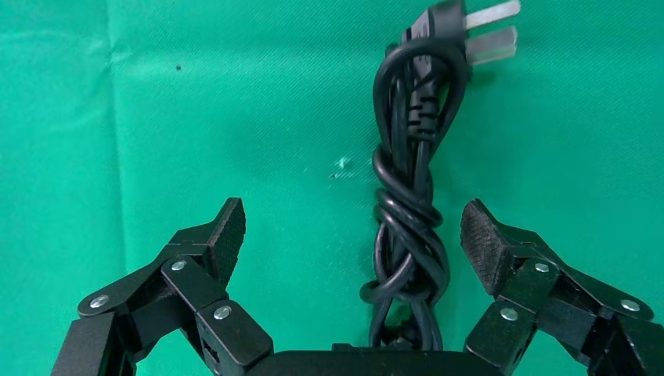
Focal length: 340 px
How far off is the surface at (246,160) from whoever took this picture?
Answer:
201 millimetres.
How far off is the pronged plug at (458,31) from whoever took this picture?
Answer:
142 millimetres.
How far off is the surface at (541,185) from whoever took this picture?
Answer:
178 millimetres.
How far off is the surface at (505,96) from whoever took this picture?
Answer:
172 millimetres.
How far off is the surface at (501,344) from whoever took this picture?
Answer:
75 millimetres.
